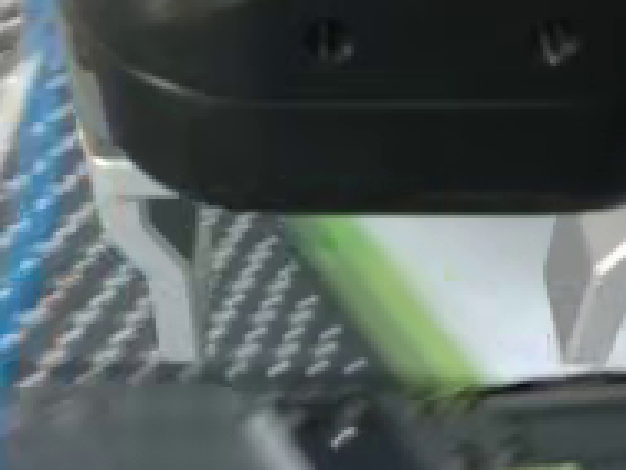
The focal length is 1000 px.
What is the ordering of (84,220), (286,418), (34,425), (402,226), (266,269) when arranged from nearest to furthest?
1. (34,425)
2. (286,418)
3. (84,220)
4. (266,269)
5. (402,226)

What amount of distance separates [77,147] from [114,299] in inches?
4.24

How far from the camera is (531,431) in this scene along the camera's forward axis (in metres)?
0.437

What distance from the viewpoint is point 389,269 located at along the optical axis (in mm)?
490

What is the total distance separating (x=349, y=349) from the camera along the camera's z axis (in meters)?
0.414

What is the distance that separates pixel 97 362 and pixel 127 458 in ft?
0.141

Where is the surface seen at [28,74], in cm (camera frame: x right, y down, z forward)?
(-7.3, -4.1, 26.2)

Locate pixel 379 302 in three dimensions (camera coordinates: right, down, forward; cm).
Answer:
(3.0, 3.1, 45.8)

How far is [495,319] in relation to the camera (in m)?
0.499

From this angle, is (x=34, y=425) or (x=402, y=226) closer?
(x=34, y=425)

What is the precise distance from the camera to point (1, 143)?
26.7 centimetres

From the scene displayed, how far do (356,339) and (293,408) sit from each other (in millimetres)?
76

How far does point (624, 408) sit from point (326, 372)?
18.5 centimetres

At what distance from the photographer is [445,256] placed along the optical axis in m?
0.534

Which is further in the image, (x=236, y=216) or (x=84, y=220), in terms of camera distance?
(x=236, y=216)

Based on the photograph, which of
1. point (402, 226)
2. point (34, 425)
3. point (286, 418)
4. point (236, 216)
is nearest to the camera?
point (34, 425)

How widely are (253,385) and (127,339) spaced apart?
4.8cm

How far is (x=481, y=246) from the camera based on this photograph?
56.9cm

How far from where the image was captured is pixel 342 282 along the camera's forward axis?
0.458 m

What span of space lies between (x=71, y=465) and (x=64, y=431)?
13 millimetres

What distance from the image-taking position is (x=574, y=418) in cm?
46.5

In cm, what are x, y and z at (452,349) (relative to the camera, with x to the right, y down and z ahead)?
(6.3, 5.2, 45.4)
